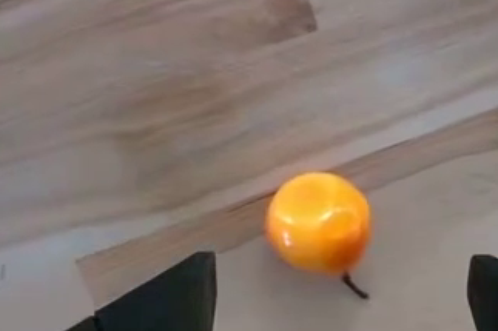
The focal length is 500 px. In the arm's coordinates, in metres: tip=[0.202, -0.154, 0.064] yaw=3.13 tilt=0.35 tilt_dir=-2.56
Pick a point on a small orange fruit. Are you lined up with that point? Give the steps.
Small orange fruit: pixel (316, 225)
Going straight down, the gripper lands at: (294, 237)
Offset right in the image ≈ 0.007 m
Offset up in the image ≈ 0.003 m
Image right, in the arm's axes = (cos(yaw), sin(yaw)) = (cos(3.13), sin(3.13)) = (-1.000, 0.012)
Image up, in the arm's axes = (-sin(yaw), cos(yaw)) = (-0.012, -1.000)
Move = offset right × image right + offset up × image up = 0.007 × (-1.000, 0.012) + 0.003 × (-0.012, -1.000) = (-0.007, -0.003) m
New position = tip + move = (0.202, -0.154) + (-0.007, -0.003) = (0.195, -0.157) m
Length of the move = √((-0.007)² + (-0.003)²) = 0.008 m
Lined up (within 0.02 m)? 0.008 < 0.02, so yes
